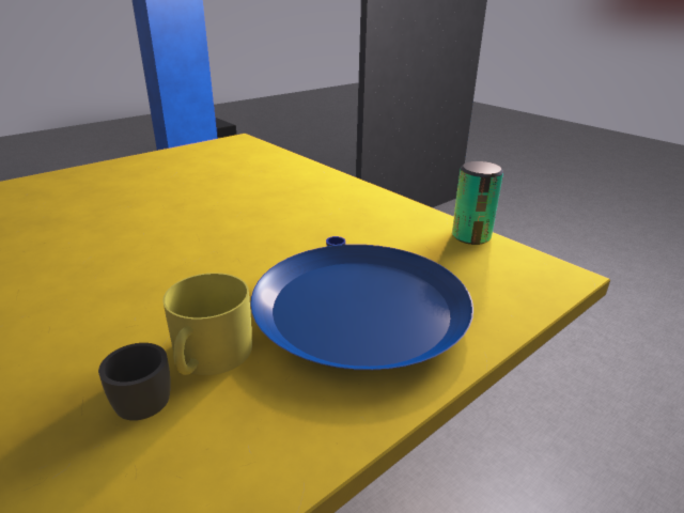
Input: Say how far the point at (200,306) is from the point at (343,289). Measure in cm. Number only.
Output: 19.4
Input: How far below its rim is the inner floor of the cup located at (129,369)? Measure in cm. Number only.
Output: 4.6
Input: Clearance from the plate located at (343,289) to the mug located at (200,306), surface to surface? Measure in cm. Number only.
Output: 0.6
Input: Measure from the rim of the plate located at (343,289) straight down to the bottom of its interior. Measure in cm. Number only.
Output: 1.9
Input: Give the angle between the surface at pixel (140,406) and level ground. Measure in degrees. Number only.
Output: 83
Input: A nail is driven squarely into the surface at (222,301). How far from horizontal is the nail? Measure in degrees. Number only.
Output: 1
